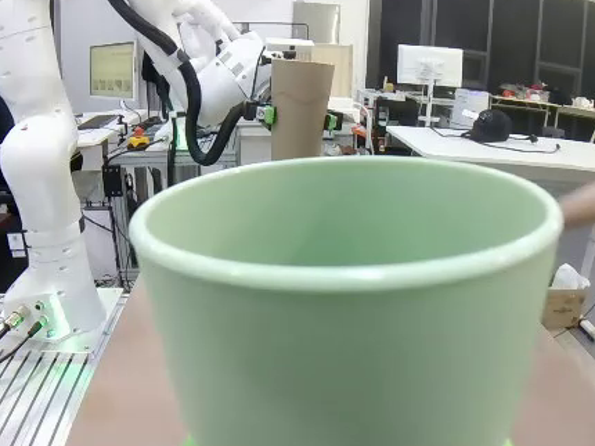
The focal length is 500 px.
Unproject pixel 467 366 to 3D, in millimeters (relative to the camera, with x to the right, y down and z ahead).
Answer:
(23, 19, 63)

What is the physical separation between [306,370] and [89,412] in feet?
1.661

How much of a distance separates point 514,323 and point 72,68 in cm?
560.2

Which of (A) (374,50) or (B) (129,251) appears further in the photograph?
(A) (374,50)

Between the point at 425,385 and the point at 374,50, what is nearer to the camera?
the point at 425,385

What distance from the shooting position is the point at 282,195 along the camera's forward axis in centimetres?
11.5

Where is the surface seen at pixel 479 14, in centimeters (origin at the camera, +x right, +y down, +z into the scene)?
(234.8, -277.0, 579.8)

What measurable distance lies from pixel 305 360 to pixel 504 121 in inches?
87.38

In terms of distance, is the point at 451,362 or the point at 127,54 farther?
the point at 127,54

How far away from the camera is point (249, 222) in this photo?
112 mm

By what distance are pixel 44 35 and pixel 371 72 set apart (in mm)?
5823

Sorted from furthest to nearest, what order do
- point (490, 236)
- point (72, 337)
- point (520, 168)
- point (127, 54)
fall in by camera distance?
point (127, 54) > point (520, 168) > point (72, 337) > point (490, 236)

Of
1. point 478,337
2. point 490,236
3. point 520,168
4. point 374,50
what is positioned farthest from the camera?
point 374,50

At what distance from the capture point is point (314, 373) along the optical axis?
2.40 inches

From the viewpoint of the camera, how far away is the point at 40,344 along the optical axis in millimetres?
793

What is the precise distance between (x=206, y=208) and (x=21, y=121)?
0.778 meters

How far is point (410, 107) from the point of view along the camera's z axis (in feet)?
17.170

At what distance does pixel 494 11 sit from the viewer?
227.30 inches

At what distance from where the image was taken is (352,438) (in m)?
0.065

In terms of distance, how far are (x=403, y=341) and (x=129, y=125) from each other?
9.747ft

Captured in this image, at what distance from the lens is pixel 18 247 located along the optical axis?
205.6 cm

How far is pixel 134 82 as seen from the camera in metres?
2.936

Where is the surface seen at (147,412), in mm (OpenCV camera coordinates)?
(-162, 198, 482)
